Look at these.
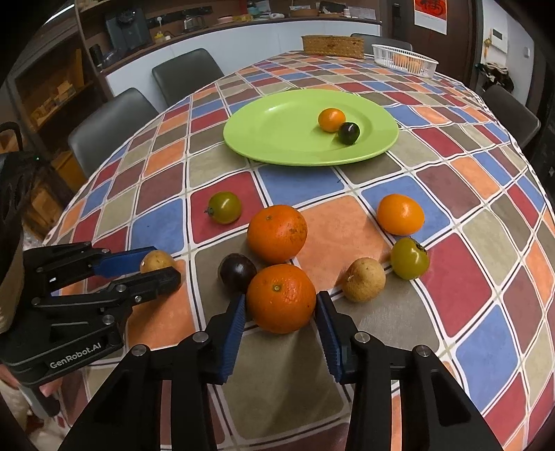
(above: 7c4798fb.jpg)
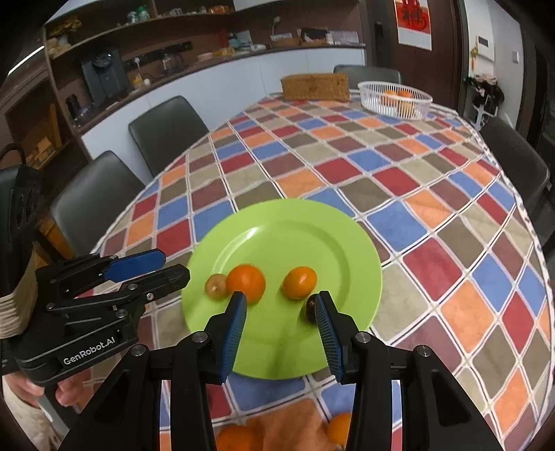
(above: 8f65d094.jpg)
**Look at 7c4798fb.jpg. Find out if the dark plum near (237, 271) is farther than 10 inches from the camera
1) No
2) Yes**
1)

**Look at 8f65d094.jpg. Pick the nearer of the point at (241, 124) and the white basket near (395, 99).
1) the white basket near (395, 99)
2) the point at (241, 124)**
1)

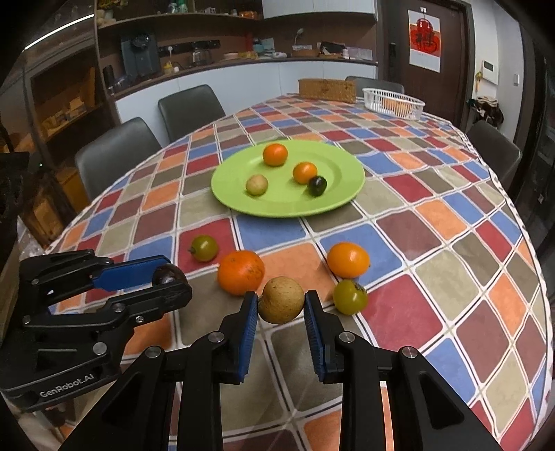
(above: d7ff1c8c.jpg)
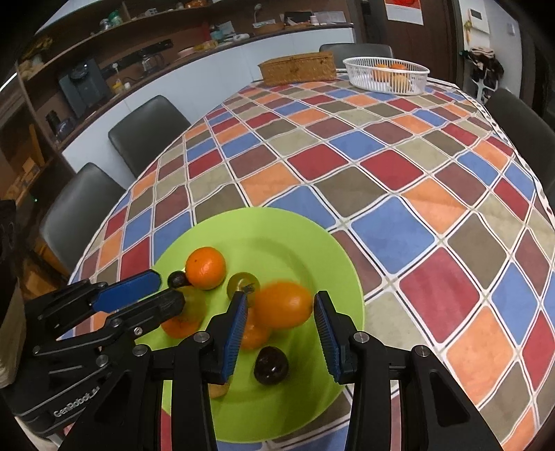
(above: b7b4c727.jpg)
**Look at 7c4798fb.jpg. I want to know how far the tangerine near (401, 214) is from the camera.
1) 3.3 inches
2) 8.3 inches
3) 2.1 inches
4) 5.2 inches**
4)

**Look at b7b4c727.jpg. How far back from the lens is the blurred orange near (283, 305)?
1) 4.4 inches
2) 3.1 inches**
1)

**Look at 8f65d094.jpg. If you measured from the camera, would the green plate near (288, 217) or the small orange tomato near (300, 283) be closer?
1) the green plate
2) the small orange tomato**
2)

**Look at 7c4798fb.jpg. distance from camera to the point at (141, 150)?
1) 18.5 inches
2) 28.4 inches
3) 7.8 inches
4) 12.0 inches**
4)

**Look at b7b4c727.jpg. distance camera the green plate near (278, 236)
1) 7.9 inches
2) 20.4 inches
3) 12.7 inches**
1)

